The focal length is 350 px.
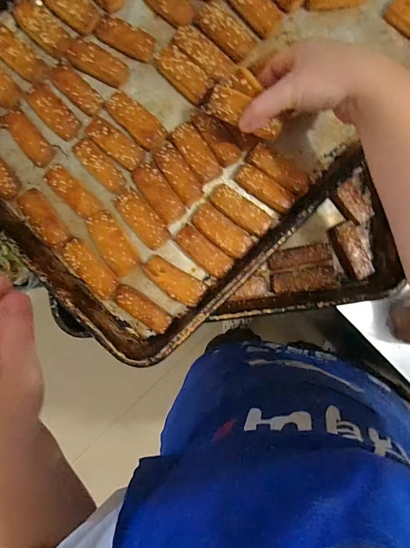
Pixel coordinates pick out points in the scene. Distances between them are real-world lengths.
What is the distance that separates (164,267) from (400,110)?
245mm

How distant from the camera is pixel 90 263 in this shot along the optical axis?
0.372m

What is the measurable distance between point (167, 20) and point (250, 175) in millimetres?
201

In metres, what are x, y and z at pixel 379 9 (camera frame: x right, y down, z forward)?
(0.198, -0.299, 0.396)

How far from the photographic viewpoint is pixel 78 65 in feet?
1.267

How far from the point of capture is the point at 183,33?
0.386 metres

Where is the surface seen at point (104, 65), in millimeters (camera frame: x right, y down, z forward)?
(-110, -228, 383)

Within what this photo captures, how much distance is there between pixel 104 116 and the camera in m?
0.388

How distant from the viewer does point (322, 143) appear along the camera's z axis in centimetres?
38.9

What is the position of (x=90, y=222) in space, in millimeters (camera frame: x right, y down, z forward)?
(-124, -56, 378)

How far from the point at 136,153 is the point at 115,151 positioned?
0.074 feet

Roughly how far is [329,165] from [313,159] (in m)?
0.019

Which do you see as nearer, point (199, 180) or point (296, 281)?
point (199, 180)

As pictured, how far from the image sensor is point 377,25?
1.296 ft

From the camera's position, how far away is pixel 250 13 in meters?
0.384

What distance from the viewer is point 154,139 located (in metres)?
0.374

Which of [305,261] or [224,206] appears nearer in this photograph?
[224,206]

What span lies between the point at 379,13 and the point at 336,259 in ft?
0.923

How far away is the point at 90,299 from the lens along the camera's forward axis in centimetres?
37.6

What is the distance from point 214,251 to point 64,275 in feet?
0.537
